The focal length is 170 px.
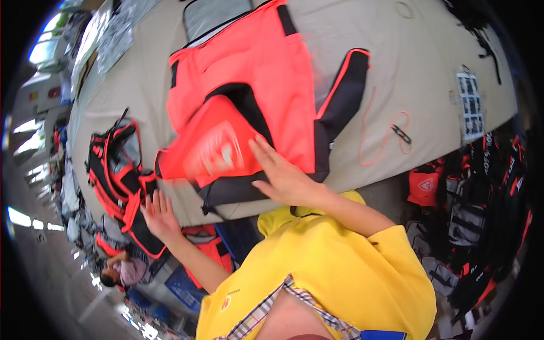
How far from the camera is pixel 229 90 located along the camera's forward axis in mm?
400

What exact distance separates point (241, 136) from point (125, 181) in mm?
749

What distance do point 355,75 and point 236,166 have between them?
367mm

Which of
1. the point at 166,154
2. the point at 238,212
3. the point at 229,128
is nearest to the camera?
the point at 166,154

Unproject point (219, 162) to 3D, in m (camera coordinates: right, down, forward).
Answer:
(-0.108, -0.011, 0.341)

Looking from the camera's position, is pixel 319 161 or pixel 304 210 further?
pixel 304 210

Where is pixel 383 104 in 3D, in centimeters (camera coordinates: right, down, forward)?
(35.9, -20.6, 44.8)

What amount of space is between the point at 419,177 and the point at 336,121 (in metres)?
0.91

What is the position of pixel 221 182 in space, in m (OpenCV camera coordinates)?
(-0.150, 0.043, 0.506)

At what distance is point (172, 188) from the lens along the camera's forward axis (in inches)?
29.24

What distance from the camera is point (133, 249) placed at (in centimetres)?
107.5

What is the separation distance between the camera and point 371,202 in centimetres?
124.4

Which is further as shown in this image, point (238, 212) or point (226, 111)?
point (238, 212)

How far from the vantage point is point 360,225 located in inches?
12.26

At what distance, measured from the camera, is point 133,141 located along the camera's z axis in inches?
27.22

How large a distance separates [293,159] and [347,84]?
22.9cm

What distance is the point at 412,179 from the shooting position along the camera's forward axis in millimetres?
856

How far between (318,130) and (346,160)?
0.662 ft

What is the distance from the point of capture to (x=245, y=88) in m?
0.39

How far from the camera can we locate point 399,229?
28.2cm

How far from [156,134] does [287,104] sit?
23.47 inches

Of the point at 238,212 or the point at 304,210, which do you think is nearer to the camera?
the point at 304,210

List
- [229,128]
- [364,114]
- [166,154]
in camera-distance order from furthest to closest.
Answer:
1. [364,114]
2. [229,128]
3. [166,154]
